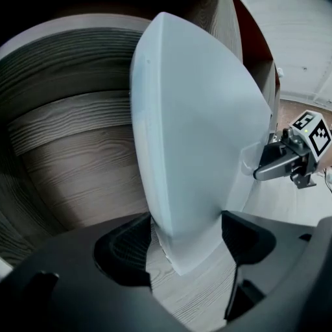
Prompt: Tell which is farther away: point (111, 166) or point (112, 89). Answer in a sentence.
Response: Point (111, 166) is farther.

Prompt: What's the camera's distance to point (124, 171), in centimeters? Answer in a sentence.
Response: Point (124, 171) sits about 19 centimetres away.

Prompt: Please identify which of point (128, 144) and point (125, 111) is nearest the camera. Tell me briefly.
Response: Looks like point (125, 111).

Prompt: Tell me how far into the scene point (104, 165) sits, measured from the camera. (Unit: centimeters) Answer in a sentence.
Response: That's 17 centimetres.

